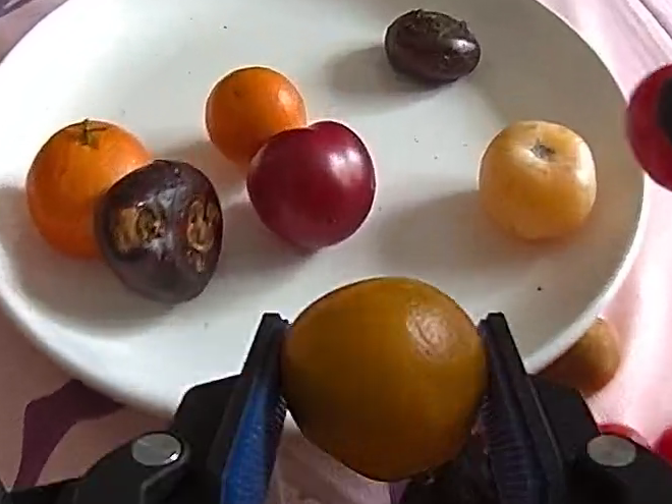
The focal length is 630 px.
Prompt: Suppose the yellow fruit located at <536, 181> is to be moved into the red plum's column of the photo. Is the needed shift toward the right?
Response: no

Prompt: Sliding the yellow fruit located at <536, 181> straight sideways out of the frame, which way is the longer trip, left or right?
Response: left

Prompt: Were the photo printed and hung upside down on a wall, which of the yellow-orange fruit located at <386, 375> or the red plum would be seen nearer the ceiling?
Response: the yellow-orange fruit

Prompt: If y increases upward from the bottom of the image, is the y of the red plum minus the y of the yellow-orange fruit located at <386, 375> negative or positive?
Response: positive

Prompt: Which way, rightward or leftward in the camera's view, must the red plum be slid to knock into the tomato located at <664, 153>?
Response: rightward

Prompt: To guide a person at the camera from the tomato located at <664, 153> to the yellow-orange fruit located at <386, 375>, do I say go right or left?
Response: left

